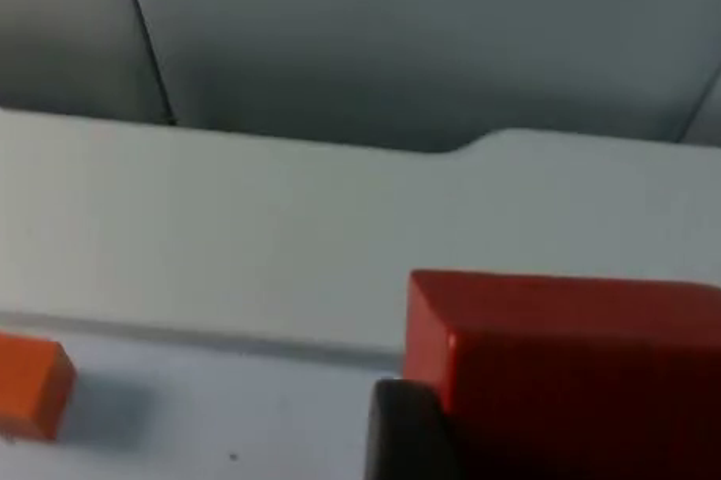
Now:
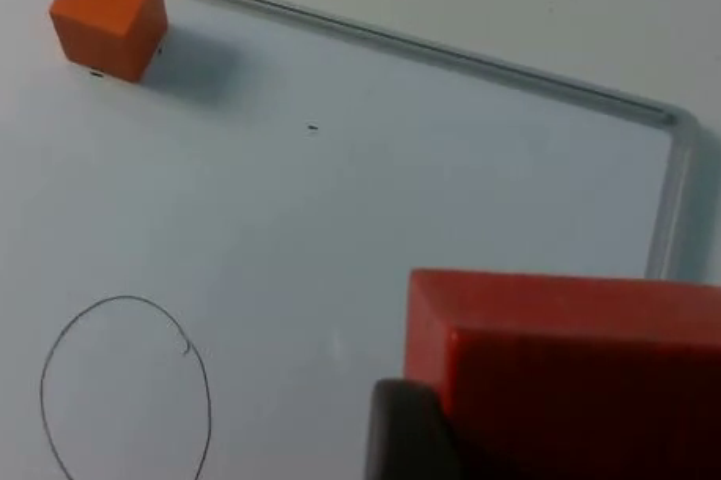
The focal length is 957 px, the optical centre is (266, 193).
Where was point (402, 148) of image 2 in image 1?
[326, 468]
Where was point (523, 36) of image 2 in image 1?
hidden
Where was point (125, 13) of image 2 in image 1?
[29, 391]
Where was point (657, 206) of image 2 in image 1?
out of view
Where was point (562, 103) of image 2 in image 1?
hidden
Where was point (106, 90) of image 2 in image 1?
[23, 455]
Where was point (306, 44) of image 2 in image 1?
[215, 368]
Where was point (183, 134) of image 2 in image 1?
out of view
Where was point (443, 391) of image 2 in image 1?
on the gripper
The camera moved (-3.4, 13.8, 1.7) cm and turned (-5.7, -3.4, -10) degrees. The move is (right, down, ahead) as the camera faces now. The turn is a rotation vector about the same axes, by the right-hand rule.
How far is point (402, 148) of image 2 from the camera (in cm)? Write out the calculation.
In image 1: (326, 468)
Lens distortion: small
Corrected for the turn = (326, 468) rotated by (5.7, 3.4, 10) degrees = (341, 380)
Disparity in y = 380 - 148 = 232 px
Pixels from centre = 380 - 193 = 187 px
Depth = (focal length * move down - pixels from centre * move ahead) / disparity = (957 * 13.8 - 187 * 1.7) / 232 = (13206.6 - 317.9) / 232 = 12888.7 / 232 = 55.6 cm
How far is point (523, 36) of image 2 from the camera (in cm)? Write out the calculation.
In image 1: hidden, so can't triangulate
Depth: about 59.5 cm
